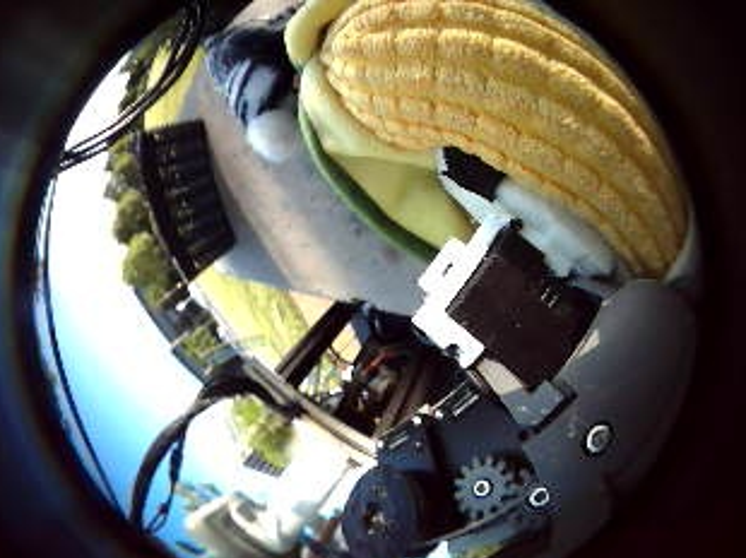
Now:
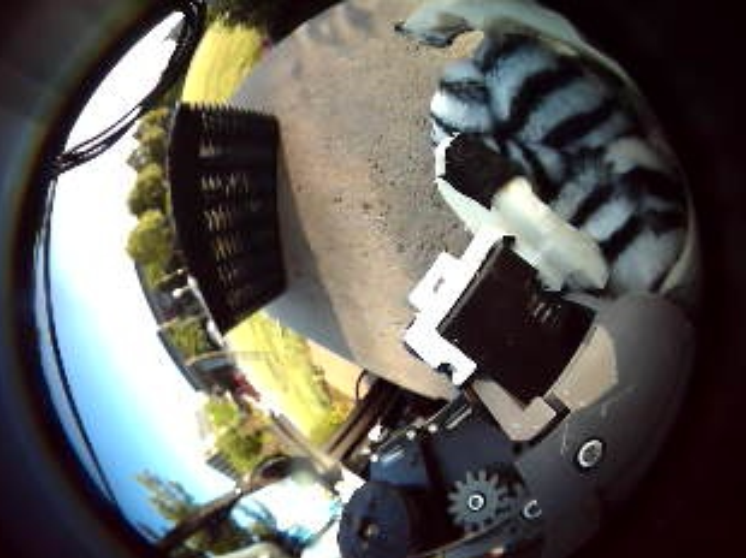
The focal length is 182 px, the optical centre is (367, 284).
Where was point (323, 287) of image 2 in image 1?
[249, 223]
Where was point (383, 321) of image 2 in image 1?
[282, 230]
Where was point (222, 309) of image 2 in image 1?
[185, 257]
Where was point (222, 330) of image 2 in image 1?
[187, 275]
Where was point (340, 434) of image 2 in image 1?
[289, 357]
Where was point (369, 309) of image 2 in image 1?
[272, 225]
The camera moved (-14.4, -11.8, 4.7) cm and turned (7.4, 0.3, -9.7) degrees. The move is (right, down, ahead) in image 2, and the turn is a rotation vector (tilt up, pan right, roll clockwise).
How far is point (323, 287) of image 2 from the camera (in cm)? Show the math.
Same point in image 1: (249, 223)
Lens distortion: too large to triangulate
Estimated depth ≈ 27.1 cm
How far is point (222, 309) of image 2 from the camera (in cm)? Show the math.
Same point in image 1: (185, 257)
Lens distortion: too large to triangulate
Estimated depth ≈ 22.5 cm
